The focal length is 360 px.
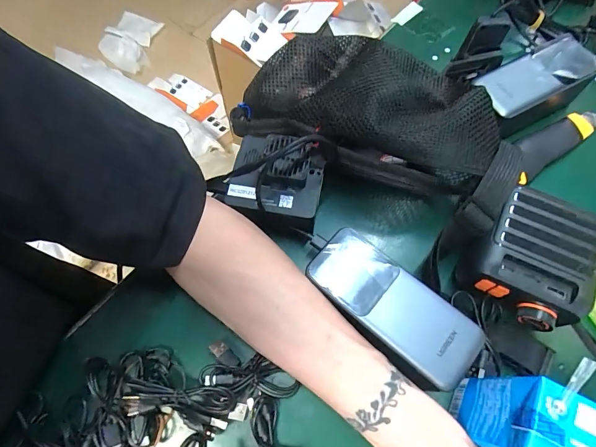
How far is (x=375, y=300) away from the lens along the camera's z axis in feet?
0.89

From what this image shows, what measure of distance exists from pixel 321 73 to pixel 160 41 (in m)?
1.30

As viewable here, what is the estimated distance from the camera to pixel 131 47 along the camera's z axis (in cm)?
132.9

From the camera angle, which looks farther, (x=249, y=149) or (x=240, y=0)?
(x=240, y=0)

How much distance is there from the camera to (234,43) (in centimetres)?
83.1

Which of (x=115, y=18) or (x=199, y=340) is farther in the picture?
(x=115, y=18)

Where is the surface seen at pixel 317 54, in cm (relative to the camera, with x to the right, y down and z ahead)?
(1.9, -16.7, 35.7)

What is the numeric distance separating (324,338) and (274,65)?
271 mm

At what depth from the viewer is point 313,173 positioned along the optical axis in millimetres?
317

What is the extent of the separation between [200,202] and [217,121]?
104.7 cm

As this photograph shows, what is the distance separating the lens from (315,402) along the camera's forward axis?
294mm

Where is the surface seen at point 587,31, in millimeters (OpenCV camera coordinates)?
(333, -221, 417)

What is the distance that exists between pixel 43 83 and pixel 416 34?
0.40 metres

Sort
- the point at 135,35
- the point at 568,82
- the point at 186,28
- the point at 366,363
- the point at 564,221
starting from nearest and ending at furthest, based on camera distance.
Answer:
the point at 366,363, the point at 564,221, the point at 568,82, the point at 135,35, the point at 186,28

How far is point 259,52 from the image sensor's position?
2.690ft

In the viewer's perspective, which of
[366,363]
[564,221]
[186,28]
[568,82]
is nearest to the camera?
[366,363]

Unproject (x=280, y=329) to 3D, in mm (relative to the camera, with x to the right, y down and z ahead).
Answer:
(-12, 74, 253)

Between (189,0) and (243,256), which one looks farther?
(189,0)

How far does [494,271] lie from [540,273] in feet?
0.11

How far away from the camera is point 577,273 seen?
0.26 m

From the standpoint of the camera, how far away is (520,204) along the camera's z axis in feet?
0.93

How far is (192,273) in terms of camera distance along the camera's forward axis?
267 millimetres

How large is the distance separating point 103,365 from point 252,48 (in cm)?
74.7
